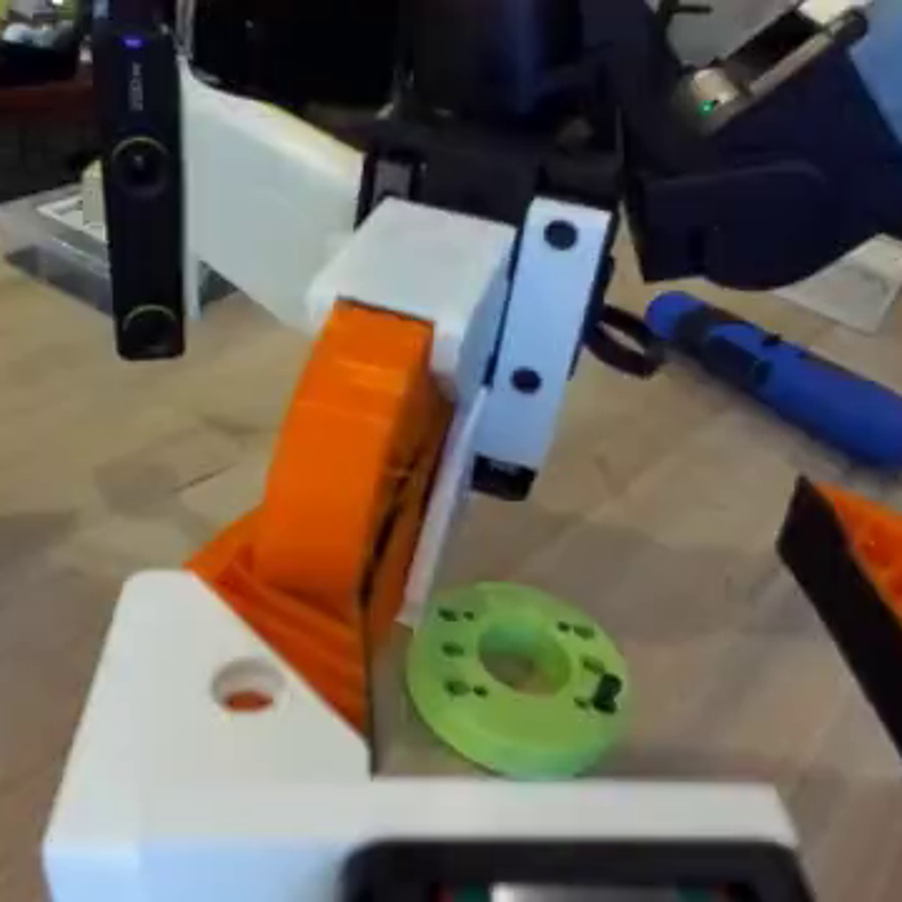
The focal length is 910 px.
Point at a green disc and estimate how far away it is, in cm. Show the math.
Position in the image: (514, 665)
Edges: (418, 632), (620, 733)
Apparent size = √((620 - 418)² + (733 - 632)²) = 226 px
Real size ≈ 8.2 cm
Depth = focal length × real size / apparent size = 910 × 8.2 / 226 = 33.0 cm
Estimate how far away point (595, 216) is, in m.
0.191
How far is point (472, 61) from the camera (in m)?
0.212
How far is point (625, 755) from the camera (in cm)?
35.3
